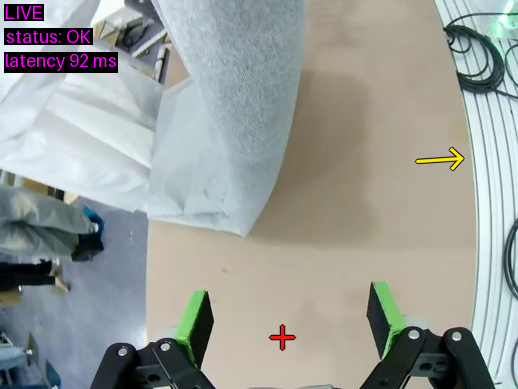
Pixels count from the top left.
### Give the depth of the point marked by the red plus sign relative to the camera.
17.1 inches

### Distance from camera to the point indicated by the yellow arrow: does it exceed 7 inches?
Yep

